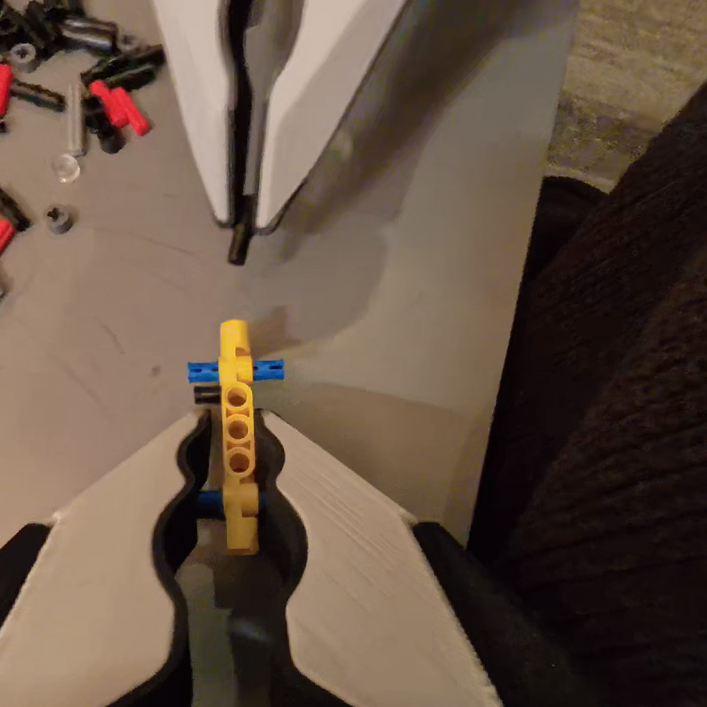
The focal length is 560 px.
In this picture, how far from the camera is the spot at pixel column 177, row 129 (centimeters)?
about 18.8 cm
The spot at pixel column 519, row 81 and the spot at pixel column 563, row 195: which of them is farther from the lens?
the spot at pixel column 563, row 195
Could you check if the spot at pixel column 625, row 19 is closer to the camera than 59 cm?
no
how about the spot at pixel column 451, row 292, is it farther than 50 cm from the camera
no
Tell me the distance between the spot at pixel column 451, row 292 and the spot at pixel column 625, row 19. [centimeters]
about 144.1 cm
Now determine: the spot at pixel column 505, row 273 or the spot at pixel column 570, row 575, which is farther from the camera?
the spot at pixel column 505, row 273
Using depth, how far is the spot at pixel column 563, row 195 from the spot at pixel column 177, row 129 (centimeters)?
about 18.4 cm
